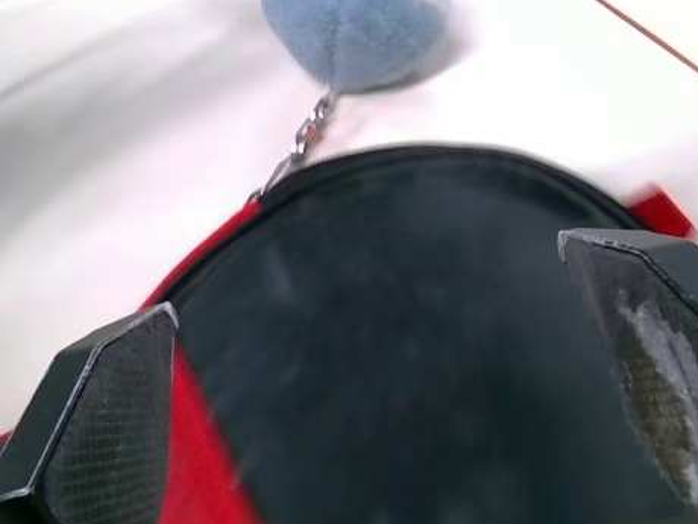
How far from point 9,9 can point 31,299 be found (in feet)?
0.628

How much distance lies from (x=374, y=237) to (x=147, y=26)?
177 mm

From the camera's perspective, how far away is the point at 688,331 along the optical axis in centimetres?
7.1

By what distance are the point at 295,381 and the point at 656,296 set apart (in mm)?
131

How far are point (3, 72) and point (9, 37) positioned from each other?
1.09 inches

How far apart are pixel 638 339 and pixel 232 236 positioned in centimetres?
16.1

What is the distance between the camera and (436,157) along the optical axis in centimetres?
22.8

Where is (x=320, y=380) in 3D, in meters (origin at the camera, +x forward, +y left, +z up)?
(0.191, 0.009, -0.038)

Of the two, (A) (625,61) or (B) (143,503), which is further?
(A) (625,61)

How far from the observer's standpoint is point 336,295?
20.6 cm

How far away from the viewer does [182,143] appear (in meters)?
0.252

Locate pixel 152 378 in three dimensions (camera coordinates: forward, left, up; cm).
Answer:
(8.9, 3.0, -1.8)

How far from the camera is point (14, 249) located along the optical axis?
22.8 cm

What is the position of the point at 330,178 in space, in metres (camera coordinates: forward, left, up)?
(0.227, 0.007, 0.031)

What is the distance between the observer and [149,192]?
0.240 m

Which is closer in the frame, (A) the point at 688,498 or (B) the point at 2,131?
(A) the point at 688,498

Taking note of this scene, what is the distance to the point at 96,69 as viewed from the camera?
0.282 metres

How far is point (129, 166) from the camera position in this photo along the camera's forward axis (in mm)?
248

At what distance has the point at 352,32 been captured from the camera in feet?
0.819

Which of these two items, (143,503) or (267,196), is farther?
(267,196)

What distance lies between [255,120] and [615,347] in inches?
7.78
